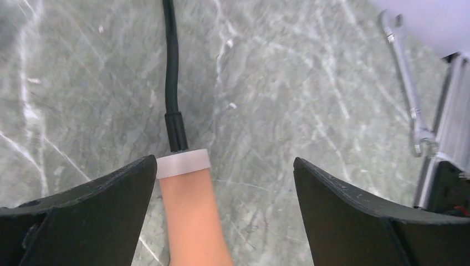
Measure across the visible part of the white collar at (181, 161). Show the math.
Physical span ~ 1.7 cm
Edge pixels: (179, 153), (184, 173)
Apparent span = sqrt((184 - 179)**2 + (173 - 153)**2) = 21 px
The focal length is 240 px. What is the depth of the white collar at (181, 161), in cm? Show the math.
Distance = focal length * physical span / apparent span = 240 * 1.7 / 21 = 19.4 cm
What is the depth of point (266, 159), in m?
0.269
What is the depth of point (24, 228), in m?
0.055
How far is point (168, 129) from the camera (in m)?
0.218
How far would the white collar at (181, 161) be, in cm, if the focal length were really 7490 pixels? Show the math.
Distance = focal length * physical span / apparent span = 7490 * 1.7 / 21 = 606.3 cm
